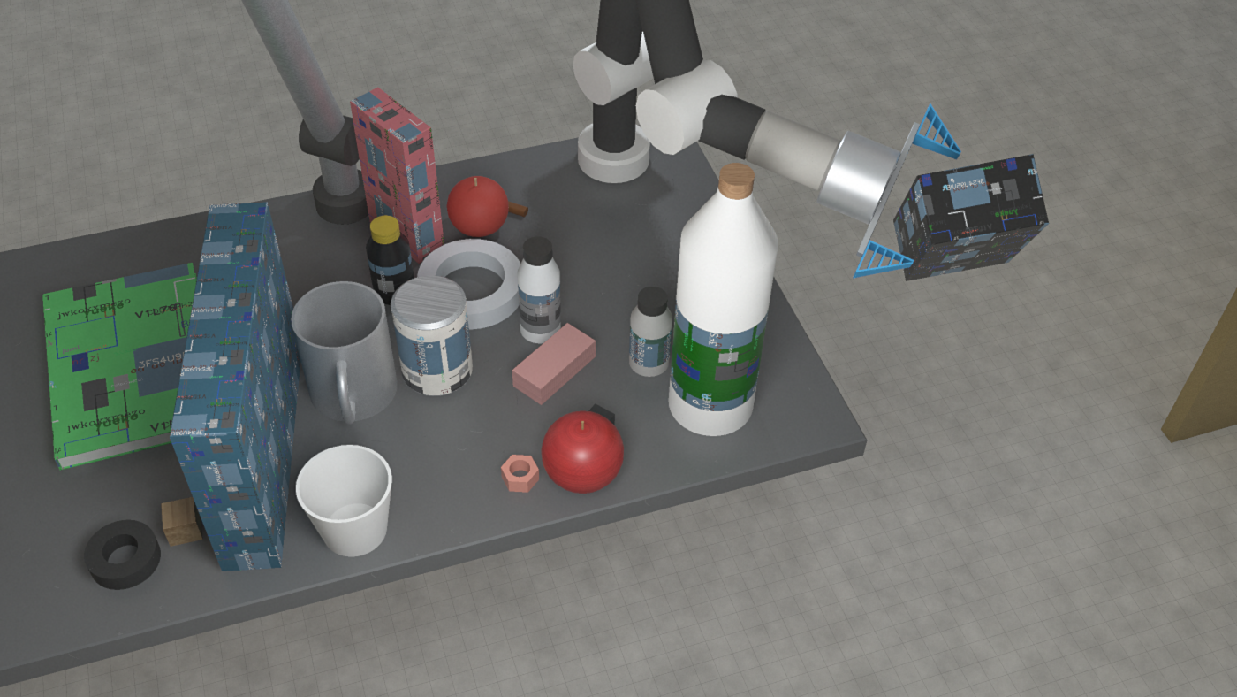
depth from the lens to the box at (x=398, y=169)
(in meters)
Close to 1.39m.
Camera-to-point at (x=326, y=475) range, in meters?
About 1.23m.
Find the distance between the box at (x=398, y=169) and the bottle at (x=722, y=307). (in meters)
roughly 0.41m
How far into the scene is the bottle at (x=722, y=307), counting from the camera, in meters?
1.19m.
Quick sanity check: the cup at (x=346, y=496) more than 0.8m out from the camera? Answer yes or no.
yes
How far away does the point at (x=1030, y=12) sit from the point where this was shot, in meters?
Depth: 3.02m.
